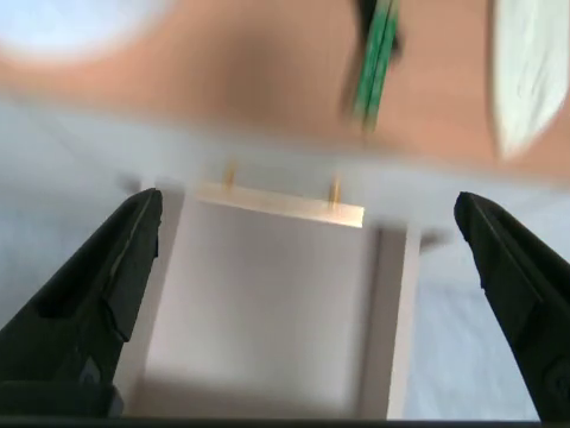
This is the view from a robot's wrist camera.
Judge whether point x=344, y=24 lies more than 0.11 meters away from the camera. Yes.
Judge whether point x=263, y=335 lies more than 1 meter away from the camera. No.
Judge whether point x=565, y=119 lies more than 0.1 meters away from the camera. Yes.
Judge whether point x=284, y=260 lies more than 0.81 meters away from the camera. No.
